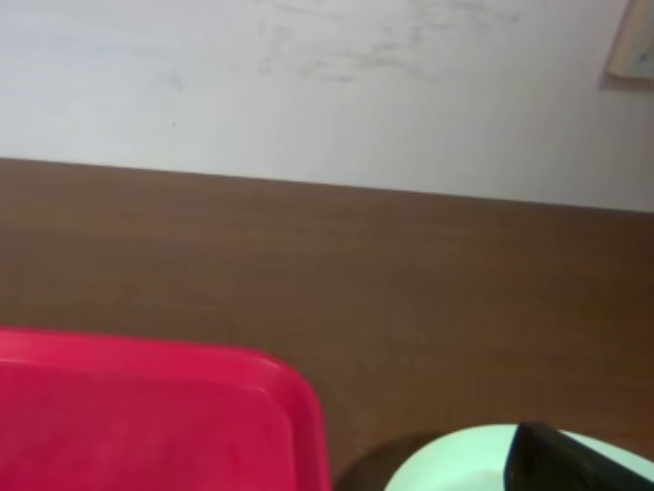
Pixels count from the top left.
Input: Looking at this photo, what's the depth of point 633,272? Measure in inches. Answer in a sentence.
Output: The depth of point 633,272 is 23 inches.
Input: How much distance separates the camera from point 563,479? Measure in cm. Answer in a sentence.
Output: Along the camera's viewing axis, point 563,479 is 9 centimeters out.
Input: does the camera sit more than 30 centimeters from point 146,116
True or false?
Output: True.
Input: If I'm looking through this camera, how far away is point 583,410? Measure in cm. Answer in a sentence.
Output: The distance between the lens and point 583,410 is 39 centimeters.
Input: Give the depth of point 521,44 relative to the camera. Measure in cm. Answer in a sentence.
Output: The range from the camera to point 521,44 is 60 centimeters.
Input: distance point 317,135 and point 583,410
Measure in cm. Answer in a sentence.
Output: In the real scene, point 317,135 and point 583,410 are separated by 36 centimeters, point to point.
